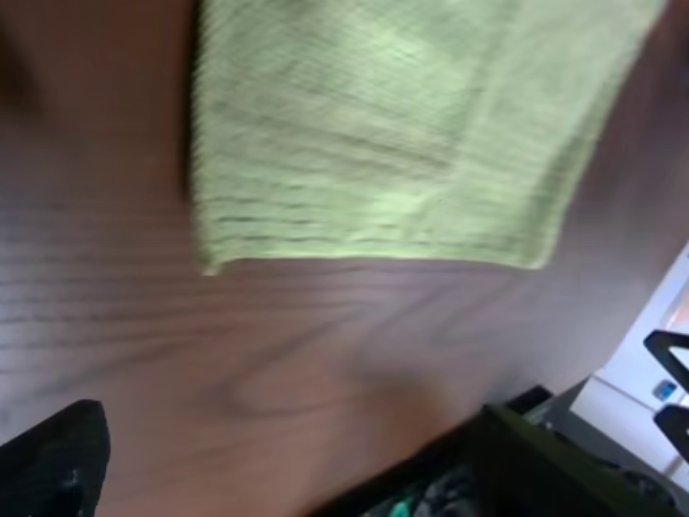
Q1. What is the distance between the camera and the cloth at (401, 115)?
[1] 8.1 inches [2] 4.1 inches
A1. 1

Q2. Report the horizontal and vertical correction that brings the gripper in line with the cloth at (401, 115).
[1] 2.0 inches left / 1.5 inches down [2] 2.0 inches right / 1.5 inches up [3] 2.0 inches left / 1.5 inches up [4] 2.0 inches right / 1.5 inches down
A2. 2

